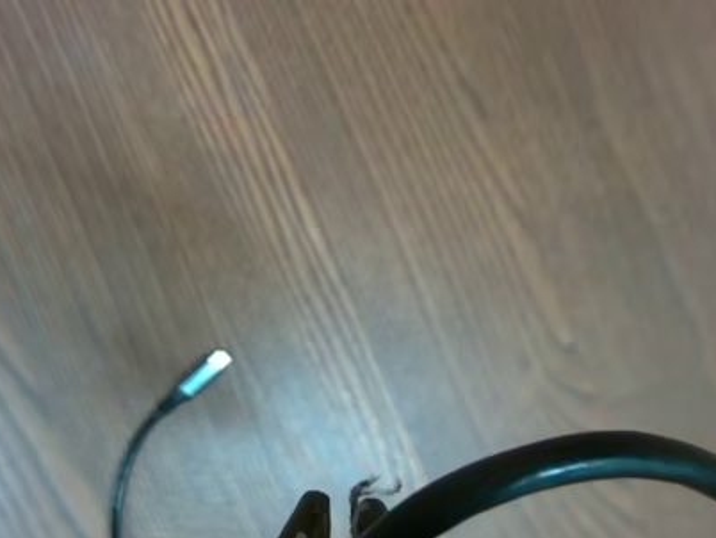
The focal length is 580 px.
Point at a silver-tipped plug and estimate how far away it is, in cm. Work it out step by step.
Pixel: (211, 367)
Endpoints: (184, 394), (225, 353)
Span in pixels = √((225 − 184)² + (394 − 353)²) = 58 px
Actual span ≈ 2.9 cm
Distance from the camera = focal length × actual span ÷ span in pixels = 580 × 2.9 ÷ 58 = 29.0 cm
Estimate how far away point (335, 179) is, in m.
0.322
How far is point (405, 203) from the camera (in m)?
0.333
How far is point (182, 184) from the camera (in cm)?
30.1
